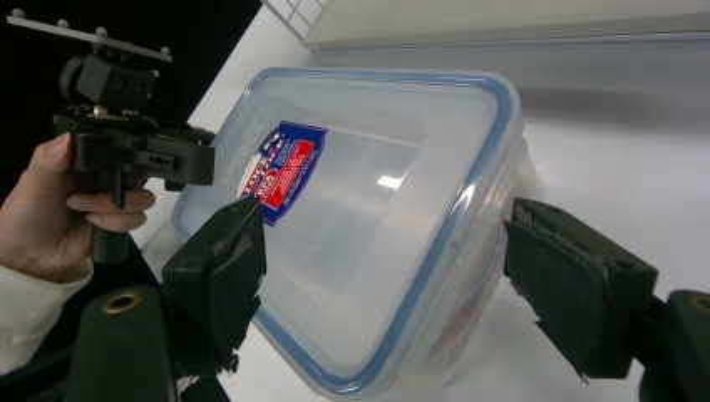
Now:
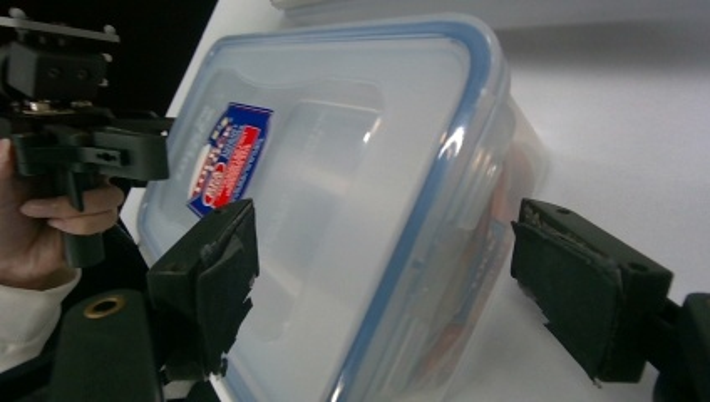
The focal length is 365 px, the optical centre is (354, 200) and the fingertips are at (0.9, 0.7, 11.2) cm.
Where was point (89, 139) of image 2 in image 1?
[143, 144]
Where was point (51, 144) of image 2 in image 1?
[107, 145]
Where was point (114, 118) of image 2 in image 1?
[159, 127]
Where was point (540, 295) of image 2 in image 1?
[531, 293]
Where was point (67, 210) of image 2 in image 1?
[108, 206]
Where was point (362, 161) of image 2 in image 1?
[406, 176]
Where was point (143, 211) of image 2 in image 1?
[178, 211]
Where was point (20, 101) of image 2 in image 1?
[78, 105]
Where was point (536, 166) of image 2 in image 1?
[533, 193]
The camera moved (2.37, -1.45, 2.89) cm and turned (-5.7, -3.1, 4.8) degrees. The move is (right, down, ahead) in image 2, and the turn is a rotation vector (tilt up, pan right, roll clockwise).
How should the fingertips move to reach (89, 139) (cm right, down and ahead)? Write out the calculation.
In image 1: (143, 144)
Lens distortion: small
With the camera's turn undone = (143, 144) rotated by (5.7, 3.1, -4.8) degrees = (160, 125)
Parallax in x = 160 − 89 = 71 px
Pixels from centre = 160 − 354 = -194 px
Depth = (focal length × move right − pixels from centre × move ahead) ÷ parallax = (365 × 2.37 − (-194) × 2.89) ÷ 71 = (865.05 − (-560.66)) ÷ 71 = 1425.71 ÷ 71 = 20.1 cm
Right of the camera = (x − centre x) × depth ÷ focal length = (89 − 354) × 20.1 ÷ 365 = -14.6 cm
Down from the camera = (y − centre y) × depth ÷ focal length = (139 − 200) × 20.1 ÷ 365 = -3.4 cm
Offset = (right, down, depth) − fingertips = (-14.6, -3.4, 20.1) − (0.9, 0.7, 11.2) = (-15.5, -4.1, 8.9) cm
Would the fingertips close on that exact spot? no
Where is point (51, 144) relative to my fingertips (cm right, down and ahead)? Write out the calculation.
In image 1: (107, 145)
Lens distortion: small
With the camera's turn undone = (107, 145) rotated by (5.7, 3.1, -4.8) degrees = (126, 130)
Parallax in x = 126 − 51 = 75 px
Pixels from centre = 126 − 354 = -228 px
Depth = (focal length × move right − pixels from centre × move ahead) ÷ parallax = (365 × 2.37 − (-228) × 2.89) ÷ 75 = (865.05 − (-658.92)) ÷ 75 = 1523.97 ÷ 75 = 20.3 cm
Right of the camera ≈ -17.1 cm
Down from the camera ≈ -3.1 cm
Offset = (right, down, depth) − fingertips = (-17.1, -3.1, 20.3) − (0.9, 0.7, 11.2) = (-18.0, -3.8, 9.1) cm
Would the fingertips close on that exact spot? no
